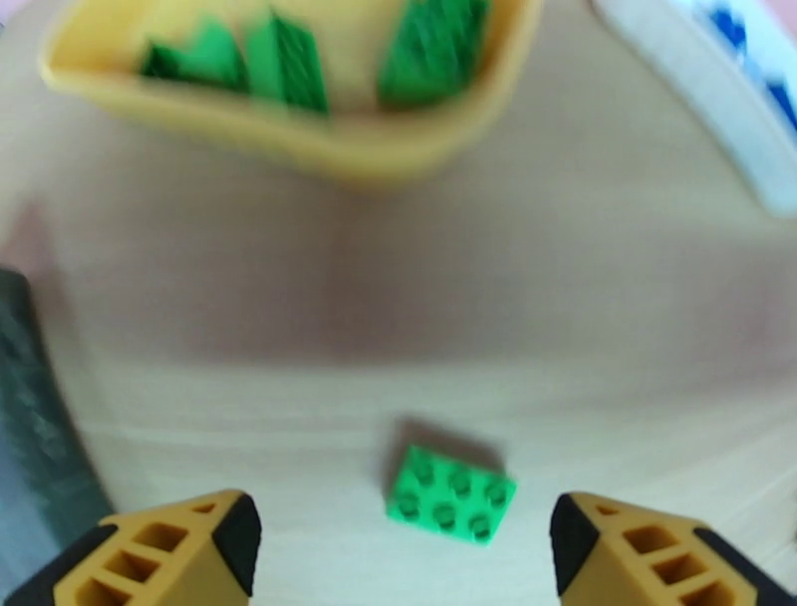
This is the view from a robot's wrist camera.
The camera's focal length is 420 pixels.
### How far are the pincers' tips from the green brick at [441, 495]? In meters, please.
0.072

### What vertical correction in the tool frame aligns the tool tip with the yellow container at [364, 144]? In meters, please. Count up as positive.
0.075

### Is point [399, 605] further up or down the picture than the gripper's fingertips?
down

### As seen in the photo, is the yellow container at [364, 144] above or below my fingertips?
above

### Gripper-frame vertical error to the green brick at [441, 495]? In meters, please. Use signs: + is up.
-0.053

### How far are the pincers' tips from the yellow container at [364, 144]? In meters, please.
0.101

